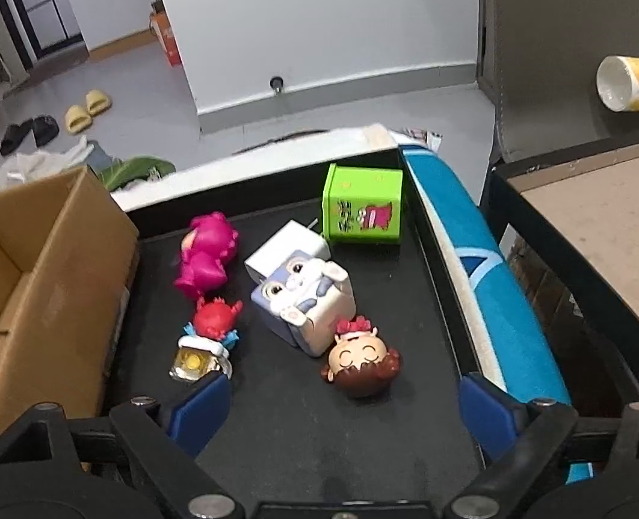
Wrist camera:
range delta the spot at (408, 9) minus the spot at (520, 167): 849 millimetres
distance from camera to the spot at (606, 53): 406 millimetres
camera-to-spot at (269, 407) distance: 263 millimetres
the spot at (237, 36)–the spot at (408, 9) distance: 526 millimetres
farther object (the spot at (387, 513) | the spot at (237, 36)): the spot at (237, 36)
viewer distance to the spot at (289, 325): 255 millimetres
distance the spot at (289, 325) to the spot at (606, 53): 475 millimetres
